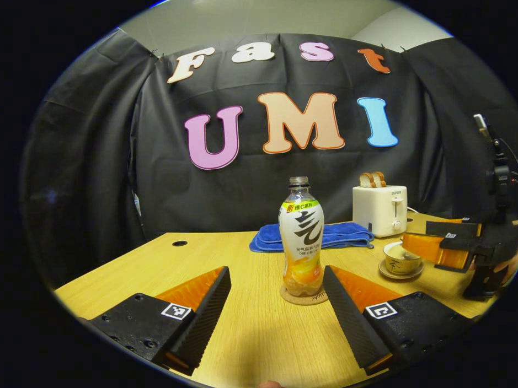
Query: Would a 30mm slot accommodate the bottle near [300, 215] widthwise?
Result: Nope
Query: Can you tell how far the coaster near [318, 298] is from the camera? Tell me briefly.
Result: Maybe 217mm.
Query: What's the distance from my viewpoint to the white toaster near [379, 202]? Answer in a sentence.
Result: It's 432mm away.
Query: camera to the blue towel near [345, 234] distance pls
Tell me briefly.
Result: 446mm or so.
